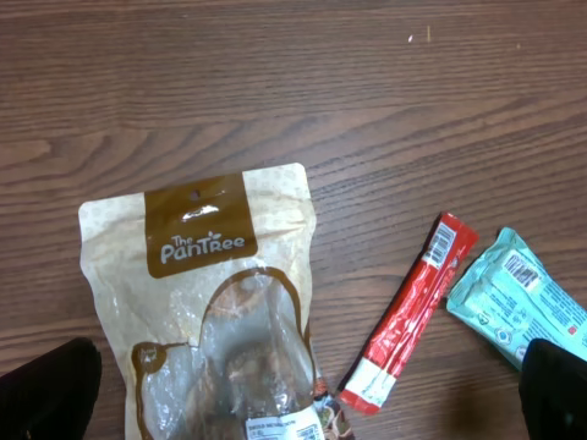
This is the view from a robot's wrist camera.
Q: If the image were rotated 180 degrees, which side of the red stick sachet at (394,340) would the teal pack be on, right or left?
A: Left.
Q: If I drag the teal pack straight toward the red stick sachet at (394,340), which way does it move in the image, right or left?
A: Left.
